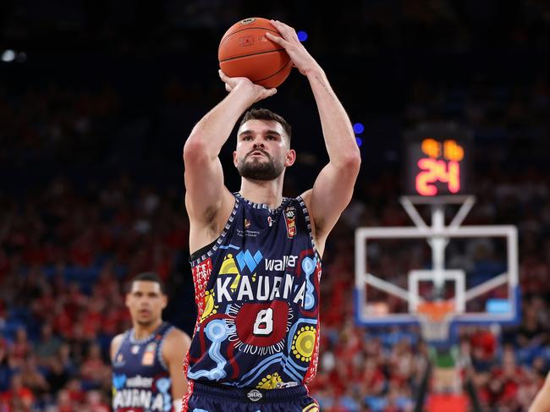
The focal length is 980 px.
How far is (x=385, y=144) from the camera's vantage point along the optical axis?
65.7 feet

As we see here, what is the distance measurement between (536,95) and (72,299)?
35.6 ft

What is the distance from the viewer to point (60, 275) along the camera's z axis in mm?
17844

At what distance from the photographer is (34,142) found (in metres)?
20.9

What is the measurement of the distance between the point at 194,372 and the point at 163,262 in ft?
46.4

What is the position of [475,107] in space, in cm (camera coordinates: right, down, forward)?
(436, -215, 2133)

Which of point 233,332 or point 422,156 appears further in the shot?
point 422,156

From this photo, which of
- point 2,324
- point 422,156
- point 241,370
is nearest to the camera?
point 241,370

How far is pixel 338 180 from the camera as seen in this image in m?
4.32

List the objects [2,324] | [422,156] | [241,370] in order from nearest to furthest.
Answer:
[241,370] → [422,156] → [2,324]

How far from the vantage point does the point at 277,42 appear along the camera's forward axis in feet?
14.5

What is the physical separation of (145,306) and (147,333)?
0.68 ft

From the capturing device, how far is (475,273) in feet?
57.0

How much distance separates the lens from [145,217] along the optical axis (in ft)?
64.7

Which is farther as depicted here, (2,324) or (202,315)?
(2,324)

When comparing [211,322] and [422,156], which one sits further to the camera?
[422,156]

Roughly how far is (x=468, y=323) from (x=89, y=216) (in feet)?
28.2

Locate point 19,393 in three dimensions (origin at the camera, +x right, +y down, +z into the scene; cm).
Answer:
(-365, 268, 1404)

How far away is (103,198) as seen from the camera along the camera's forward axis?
20.1m

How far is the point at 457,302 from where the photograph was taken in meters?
14.6

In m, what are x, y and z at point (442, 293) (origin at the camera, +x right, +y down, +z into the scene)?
(2.42, 1.28, 14.27)

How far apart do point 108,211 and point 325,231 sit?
15999mm

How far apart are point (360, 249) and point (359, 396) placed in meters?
2.26
